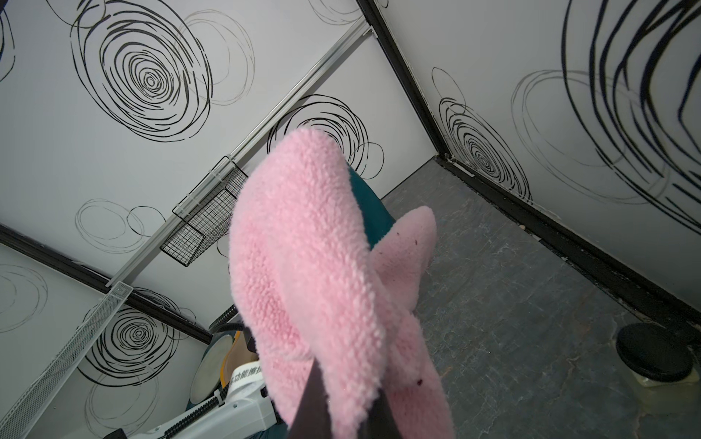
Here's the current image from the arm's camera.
How much distance lies between point x=275, y=396 and point x=412, y=43, point to point? [inches] Return JSON.
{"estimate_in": 26.1}
So how far away from us is point x=412, y=43 in this picture? [inches] Return JSON.
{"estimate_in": 22.1}
Which sits further from the lens, point x=193, y=104 or point x=224, y=307? Return JSON.
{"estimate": "point x=224, y=307"}
